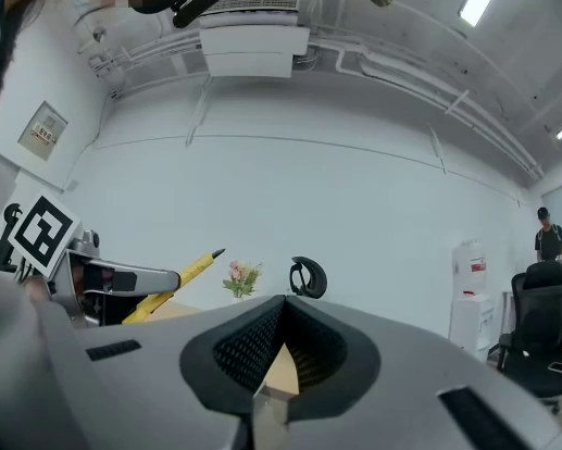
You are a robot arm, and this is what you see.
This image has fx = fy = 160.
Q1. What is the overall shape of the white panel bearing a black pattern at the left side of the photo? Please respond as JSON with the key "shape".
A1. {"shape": "square"}

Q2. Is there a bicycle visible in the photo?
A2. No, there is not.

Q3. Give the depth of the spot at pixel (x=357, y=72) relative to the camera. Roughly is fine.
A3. Roughly 41 in.

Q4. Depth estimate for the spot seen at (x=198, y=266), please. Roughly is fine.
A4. Roughly 8 in.

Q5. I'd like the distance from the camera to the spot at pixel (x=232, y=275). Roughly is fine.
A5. Roughly 25 in.

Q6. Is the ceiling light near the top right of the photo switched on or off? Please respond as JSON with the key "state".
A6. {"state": "on"}

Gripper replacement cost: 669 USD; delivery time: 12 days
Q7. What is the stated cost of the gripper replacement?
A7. 669 USD

